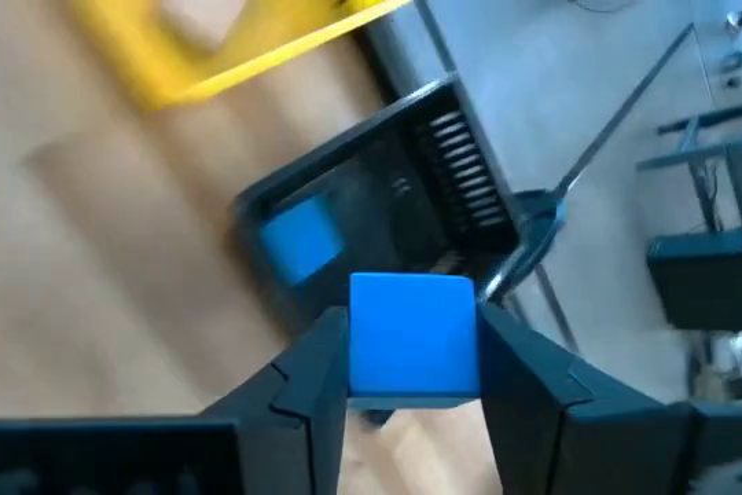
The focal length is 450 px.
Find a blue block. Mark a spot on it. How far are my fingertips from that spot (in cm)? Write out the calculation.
Where the fingertips would meet: at (407, 325), depth ≈ 10.9 cm
Blue block: at (411, 308), depth ≈ 9.5 cm
Forward = object depth - fingertip depth = 9.5 - 10.9 = -1.4 cm
Right of the fingertips ≈ 0.0 cm
Down from the fingertips ≈ -0.6 cm
Straight-line distance = √(forward² + right² + down²) = √((-1.4)² + 0.0² + (-0.6)²) = 1.5 cm
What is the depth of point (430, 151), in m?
0.272
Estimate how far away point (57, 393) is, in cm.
16.9
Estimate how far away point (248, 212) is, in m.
0.165
